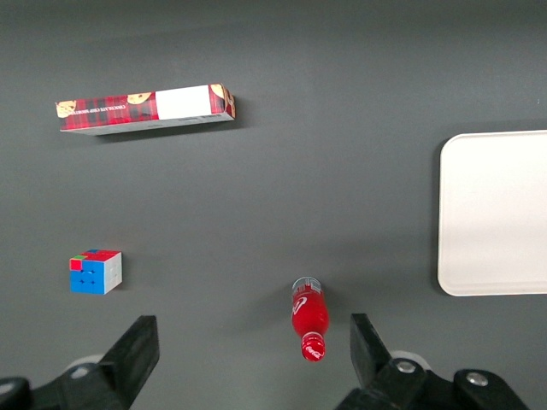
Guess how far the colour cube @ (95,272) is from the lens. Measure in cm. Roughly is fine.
Approx. 52 centimetres
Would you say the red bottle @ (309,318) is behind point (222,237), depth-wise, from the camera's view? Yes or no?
No
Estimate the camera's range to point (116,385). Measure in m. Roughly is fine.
Approx. 0.11 metres
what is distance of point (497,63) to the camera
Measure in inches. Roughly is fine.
Approx. 20 inches
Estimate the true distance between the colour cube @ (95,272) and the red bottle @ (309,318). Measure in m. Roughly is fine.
Approx. 0.34 metres
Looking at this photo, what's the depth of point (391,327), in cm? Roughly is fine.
Approx. 57 centimetres
